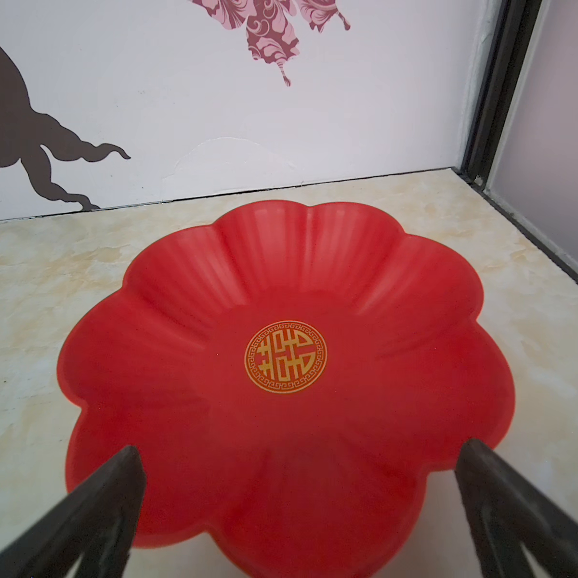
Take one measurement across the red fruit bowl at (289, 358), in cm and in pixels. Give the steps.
Real span: about 22.7 cm
Edge pixels: (142, 546), (418, 236)
Apparent span = sqrt((418 - 142)^2 + (546 - 236)^2) = 415 px
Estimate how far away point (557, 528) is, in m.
0.062
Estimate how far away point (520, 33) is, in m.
0.380
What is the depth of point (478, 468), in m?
0.085
